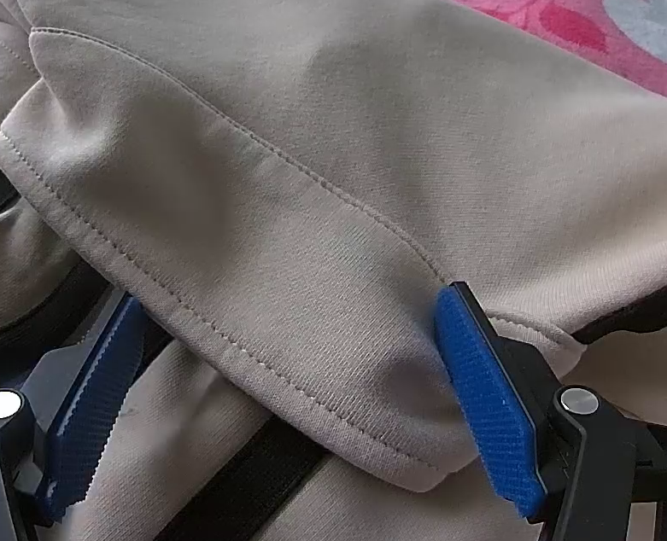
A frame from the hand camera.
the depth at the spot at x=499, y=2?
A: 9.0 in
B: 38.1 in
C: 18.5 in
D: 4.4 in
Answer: A
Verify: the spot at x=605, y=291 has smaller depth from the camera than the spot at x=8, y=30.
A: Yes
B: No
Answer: A
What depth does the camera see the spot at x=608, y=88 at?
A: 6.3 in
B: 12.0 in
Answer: A
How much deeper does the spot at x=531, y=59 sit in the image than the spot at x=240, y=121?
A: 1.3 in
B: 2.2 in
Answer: A
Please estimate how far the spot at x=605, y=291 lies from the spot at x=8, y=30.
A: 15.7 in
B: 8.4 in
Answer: B
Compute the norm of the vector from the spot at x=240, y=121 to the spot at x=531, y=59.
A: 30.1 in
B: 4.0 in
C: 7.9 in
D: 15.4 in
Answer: B
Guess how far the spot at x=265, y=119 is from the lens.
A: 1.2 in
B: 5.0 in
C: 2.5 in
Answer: B
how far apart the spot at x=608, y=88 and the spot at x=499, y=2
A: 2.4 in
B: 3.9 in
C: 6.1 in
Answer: B
